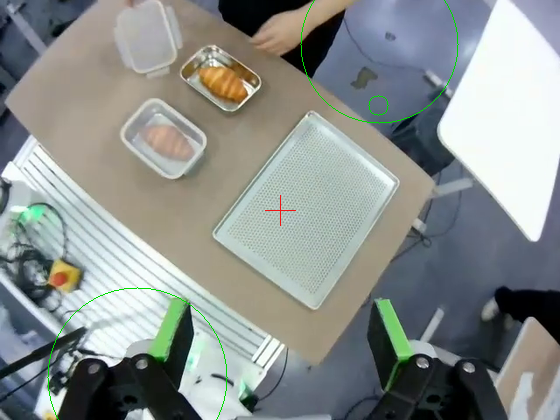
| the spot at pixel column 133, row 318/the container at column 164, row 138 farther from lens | spot at pixel column 133, row 318 |
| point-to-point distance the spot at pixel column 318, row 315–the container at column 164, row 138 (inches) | 22 |
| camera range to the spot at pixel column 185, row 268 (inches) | 28 |
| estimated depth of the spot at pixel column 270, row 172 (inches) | 30 |
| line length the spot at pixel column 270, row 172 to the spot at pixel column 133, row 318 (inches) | 22 |
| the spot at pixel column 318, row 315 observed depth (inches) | 29 |
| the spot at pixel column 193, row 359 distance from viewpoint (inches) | 31 |
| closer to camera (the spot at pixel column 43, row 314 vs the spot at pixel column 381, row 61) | spot at pixel column 43, row 314 |
